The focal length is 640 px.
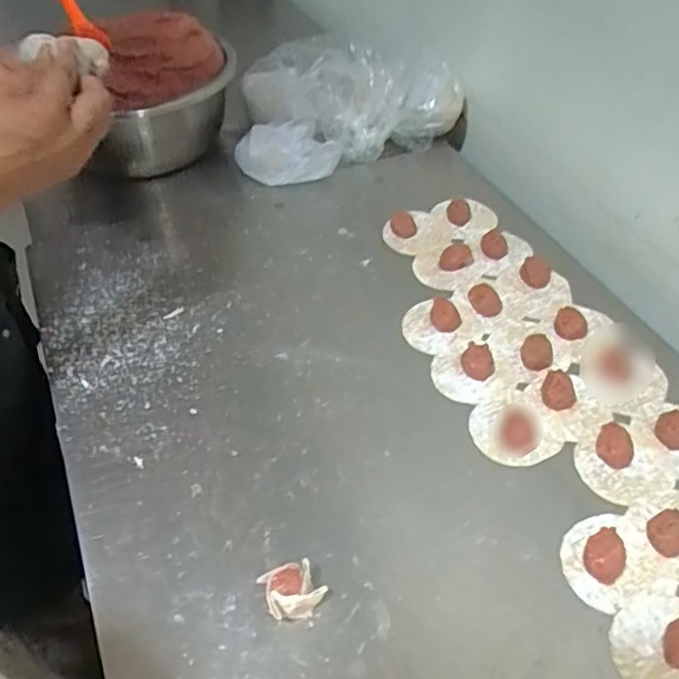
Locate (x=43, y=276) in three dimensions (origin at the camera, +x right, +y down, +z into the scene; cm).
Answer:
(-34.7, -7.4, 74.5)

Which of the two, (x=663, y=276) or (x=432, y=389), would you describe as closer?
(x=432, y=389)

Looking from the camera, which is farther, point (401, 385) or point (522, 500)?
point (401, 385)

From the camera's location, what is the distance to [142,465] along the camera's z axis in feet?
1.890

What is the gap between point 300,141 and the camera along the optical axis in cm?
81.6

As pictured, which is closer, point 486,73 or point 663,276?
point 663,276

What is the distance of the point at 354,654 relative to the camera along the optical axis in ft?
1.521

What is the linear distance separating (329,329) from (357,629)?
31.0 cm

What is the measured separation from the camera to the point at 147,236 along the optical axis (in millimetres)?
798

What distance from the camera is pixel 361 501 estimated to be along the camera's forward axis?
547 millimetres

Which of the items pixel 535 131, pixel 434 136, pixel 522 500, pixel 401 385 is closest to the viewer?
pixel 522 500

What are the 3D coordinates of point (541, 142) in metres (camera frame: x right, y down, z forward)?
(0.320, -0.313, 1.008)

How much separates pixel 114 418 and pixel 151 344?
9.6 centimetres

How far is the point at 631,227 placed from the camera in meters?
0.727

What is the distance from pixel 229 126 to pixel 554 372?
0.545 meters

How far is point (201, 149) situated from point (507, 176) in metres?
0.472

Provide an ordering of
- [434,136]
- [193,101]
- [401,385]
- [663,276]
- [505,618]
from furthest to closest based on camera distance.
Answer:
[434,136] > [193,101] > [663,276] > [401,385] > [505,618]

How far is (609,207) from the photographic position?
0.767 metres

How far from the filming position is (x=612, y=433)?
0.575 meters

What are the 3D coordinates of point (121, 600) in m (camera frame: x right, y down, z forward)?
(-0.169, 0.202, 0.492)

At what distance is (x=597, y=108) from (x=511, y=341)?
533 millimetres

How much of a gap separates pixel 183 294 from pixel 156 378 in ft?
0.363

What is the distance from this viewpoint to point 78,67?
543 millimetres
